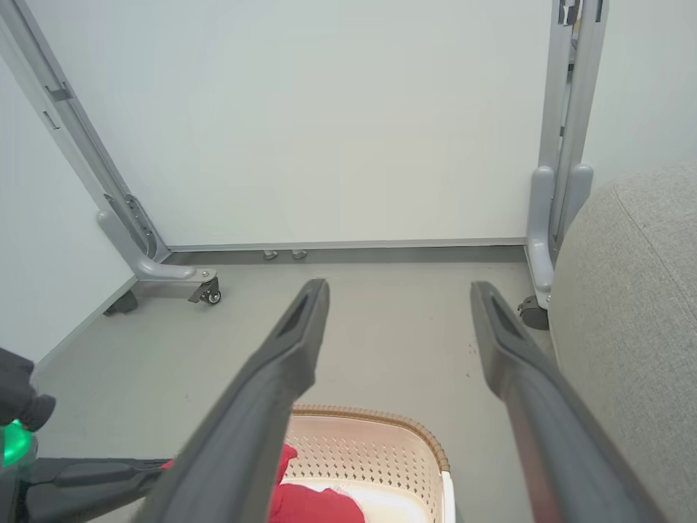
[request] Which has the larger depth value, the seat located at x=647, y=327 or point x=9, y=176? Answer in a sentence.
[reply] Looking at the seat located at x=647, y=327 and point x=9, y=176, the one further back is point x=9, y=176.
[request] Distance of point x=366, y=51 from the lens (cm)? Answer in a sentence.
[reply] In camera coordinates, point x=366, y=51 has a depth of 60.6 cm.
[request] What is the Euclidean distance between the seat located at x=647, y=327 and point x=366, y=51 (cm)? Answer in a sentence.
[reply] The direct distance between the seat located at x=647, y=327 and point x=366, y=51 works out to 58.0 cm.
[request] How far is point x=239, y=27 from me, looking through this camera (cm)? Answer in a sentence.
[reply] The range from the camera to point x=239, y=27 is 63.7 cm.
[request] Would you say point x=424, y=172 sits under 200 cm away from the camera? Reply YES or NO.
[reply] YES
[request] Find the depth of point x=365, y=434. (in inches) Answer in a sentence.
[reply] Point x=365, y=434 lies at roughly 16.6 in from the camera.
